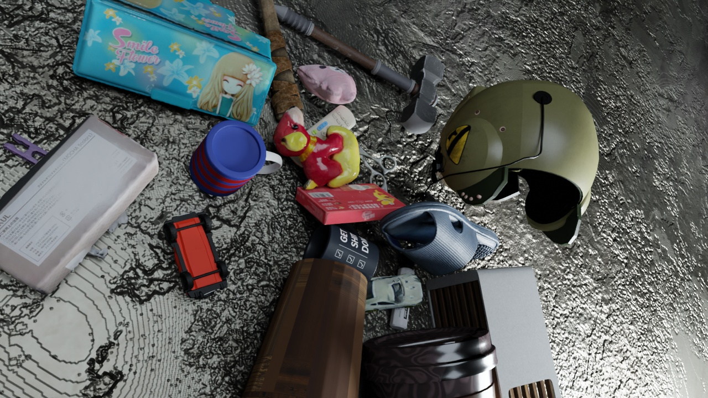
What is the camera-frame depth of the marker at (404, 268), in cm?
75.3
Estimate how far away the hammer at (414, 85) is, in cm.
82.7
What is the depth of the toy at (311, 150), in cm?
70.3
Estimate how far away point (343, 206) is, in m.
0.70
